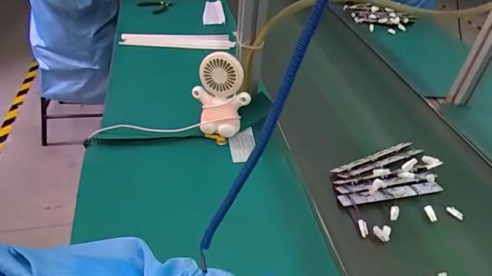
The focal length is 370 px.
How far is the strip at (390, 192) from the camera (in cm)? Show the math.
Edges: (339, 201), (441, 186)
Physical span ~ 17.6 cm
Apparent span = sqrt((441 - 339)**2 + (201 - 186)**2) = 103 px
Depth = focal length * physical span / apparent span = 370 * 17.6 / 103 = 63.2 cm
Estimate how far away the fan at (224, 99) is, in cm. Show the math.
Edges: (211, 52), (230, 137)
Physical span ~ 16.0 cm
Apparent span = sqrt((230 - 211)**2 + (137 - 52)**2) = 87 px
Depth = focal length * physical span / apparent span = 370 * 16.0 / 87 = 68.0 cm
